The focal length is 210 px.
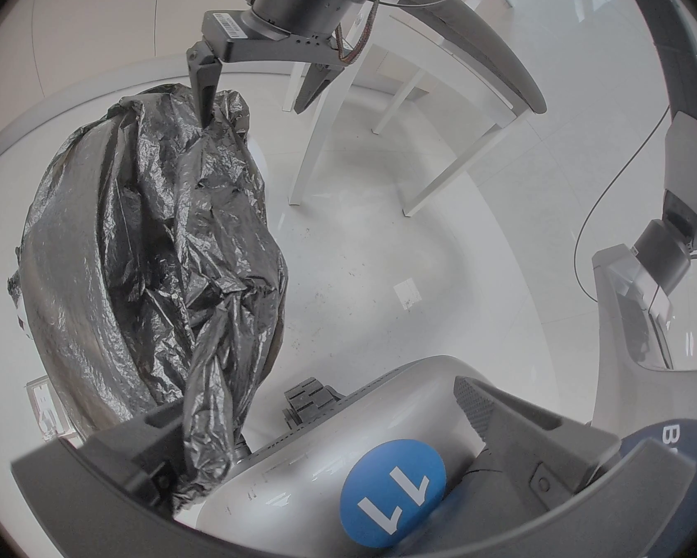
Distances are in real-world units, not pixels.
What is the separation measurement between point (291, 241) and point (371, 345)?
0.279m

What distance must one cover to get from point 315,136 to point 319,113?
0.131 ft

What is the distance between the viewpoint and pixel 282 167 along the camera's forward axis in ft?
1.572

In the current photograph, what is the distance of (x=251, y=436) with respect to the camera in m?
0.300

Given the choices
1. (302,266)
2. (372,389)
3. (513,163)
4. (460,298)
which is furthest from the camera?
(513,163)

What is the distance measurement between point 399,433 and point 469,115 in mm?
1285

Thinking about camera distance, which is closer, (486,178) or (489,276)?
(489,276)

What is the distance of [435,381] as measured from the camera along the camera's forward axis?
0.206m

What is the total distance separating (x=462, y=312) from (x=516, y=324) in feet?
1.283

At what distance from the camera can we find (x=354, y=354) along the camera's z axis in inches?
16.82

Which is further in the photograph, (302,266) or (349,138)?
(349,138)

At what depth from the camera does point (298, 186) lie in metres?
0.408

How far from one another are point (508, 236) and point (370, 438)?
3.766 ft

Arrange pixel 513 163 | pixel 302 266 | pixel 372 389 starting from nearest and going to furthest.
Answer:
pixel 372 389 < pixel 302 266 < pixel 513 163

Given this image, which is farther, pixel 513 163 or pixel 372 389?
pixel 513 163

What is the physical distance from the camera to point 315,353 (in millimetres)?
393

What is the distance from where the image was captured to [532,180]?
2.381 ft

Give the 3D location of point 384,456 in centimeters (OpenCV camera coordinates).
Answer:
(3.0, 14.6, 14.4)

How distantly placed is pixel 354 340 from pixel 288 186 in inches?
14.96

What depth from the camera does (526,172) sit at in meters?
0.735

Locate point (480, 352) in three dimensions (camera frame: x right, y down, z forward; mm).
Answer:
(430, 239, 609)

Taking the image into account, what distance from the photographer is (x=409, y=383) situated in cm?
20.1

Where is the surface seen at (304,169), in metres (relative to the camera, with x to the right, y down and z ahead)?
(-0.083, -0.203, 0.368)
